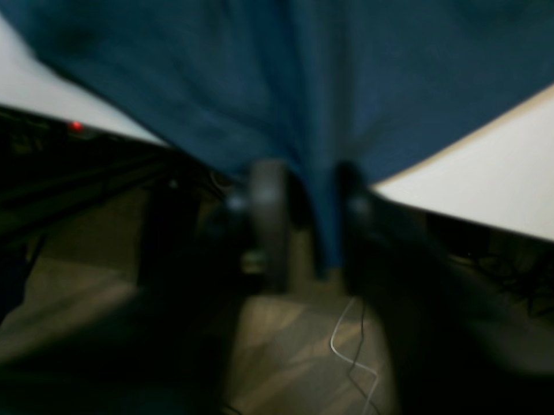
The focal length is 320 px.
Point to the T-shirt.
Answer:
(317, 75)

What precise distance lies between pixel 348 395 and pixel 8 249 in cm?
111.8

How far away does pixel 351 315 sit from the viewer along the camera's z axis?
3.265 ft

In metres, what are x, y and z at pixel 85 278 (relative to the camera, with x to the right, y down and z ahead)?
(-0.532, 0.201, 0.952)

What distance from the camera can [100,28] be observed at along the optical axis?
3.82 inches

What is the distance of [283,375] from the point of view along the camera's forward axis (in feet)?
3.457

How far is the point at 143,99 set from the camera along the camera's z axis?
3.95 inches

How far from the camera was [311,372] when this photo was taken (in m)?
1.053

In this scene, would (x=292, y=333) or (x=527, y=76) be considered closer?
(x=527, y=76)

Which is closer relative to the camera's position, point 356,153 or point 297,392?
point 356,153

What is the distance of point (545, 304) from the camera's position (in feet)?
2.585

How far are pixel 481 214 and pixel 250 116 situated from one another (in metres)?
0.095

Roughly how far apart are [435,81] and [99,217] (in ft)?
3.151

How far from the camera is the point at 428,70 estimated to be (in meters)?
0.100

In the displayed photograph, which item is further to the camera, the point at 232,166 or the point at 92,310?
the point at 92,310

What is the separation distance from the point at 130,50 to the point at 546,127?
0.144 m

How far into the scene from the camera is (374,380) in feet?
3.511

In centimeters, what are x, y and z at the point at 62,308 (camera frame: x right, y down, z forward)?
(-61.2, 29.0, 97.9)
